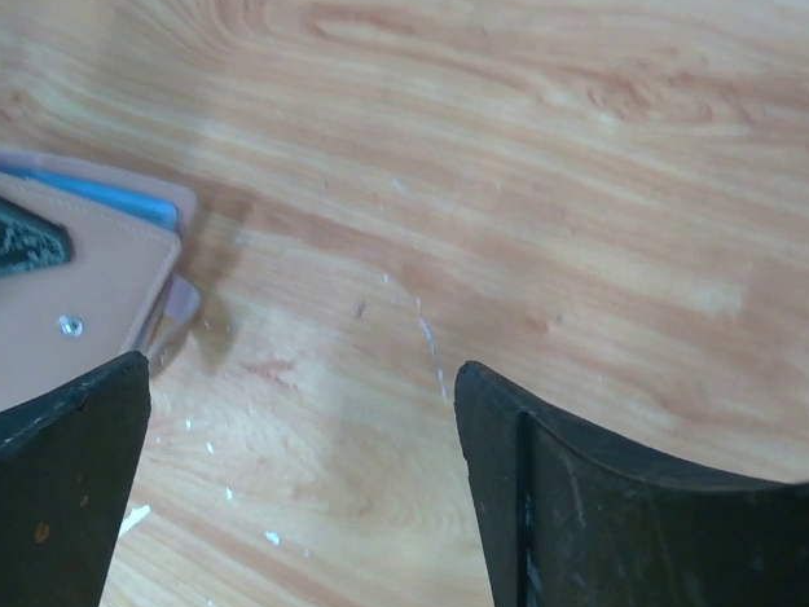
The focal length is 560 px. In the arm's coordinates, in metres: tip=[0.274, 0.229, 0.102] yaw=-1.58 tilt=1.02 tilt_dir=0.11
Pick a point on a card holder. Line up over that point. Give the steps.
Card holder: pixel (40, 325)
Spot straight below the gripper: (351, 369)
Gap right in the picture ≈ -0.113 m
Gap up in the picture ≈ 0.017 m
Picture right, in the arm's axes = (cos(yaw), sin(yaw)) = (cos(-1.58), sin(-1.58)) = (-0.009, -1.000)
Picture up, in the arm's axes = (-sin(yaw), cos(yaw)) = (1.000, -0.009)
Move = gap right × picture right + gap up × picture up = -0.113 × (-0.009, -1.000) + 0.017 × (1.000, -0.009) = (0.018, 0.113) m
Goal = tip + move = (0.274, 0.229) + (0.018, 0.113) = (0.292, 0.342) m
Distance to move = √(0.018² + 0.113²) = 0.114 m
Lined up before the move (within 0.02 m)? 0.114 ≥ 0.02, so no
